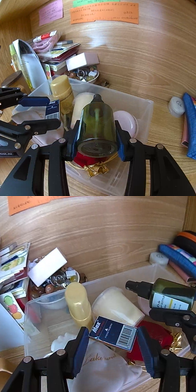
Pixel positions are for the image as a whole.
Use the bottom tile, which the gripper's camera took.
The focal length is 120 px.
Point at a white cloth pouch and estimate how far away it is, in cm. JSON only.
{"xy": [106, 370], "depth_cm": 10.0}
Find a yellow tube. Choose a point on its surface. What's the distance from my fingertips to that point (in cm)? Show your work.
Where the fingertips would meet: pixel (113, 330), depth ≈ 13.1 cm
Yellow tube: pixel (78, 304), depth ≈ 11.7 cm
Forward = object depth - fingertip depth = 11.7 - 13.1 = -1.4 cm
Right of the fingertips ≈ -3.5 cm
Down from the fingertips ≈ -3.0 cm
Distance = sqrt(forward^2 + right^2 + down^2) = sqrt((-1.4)^2 + (-3.5)^2 + (-3.0)^2) = 4.8 cm
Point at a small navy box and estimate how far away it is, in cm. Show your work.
Position in the image: (114, 336)
Edges: (92, 326), (134, 340)
Apparent span = sqrt((134 - 92)^2 + (340 - 326)^2) = 44 px
Real span ≈ 4.6 cm
Depth = focal length * real span / apparent span = 120 * 4.6 / 44 = 12.5 cm
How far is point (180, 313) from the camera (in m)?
0.11
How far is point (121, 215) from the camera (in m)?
0.24
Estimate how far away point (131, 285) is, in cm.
16.0
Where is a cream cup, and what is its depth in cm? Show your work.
Position in the image: (115, 307)
Edges: (93, 302), (138, 308)
Apparent span = sqrt((138 - 93)^2 + (308 - 302)^2) = 45 px
Real span ≈ 6.7 cm
Depth = focal length * real span / apparent span = 120 * 6.7 / 45 = 17.9 cm
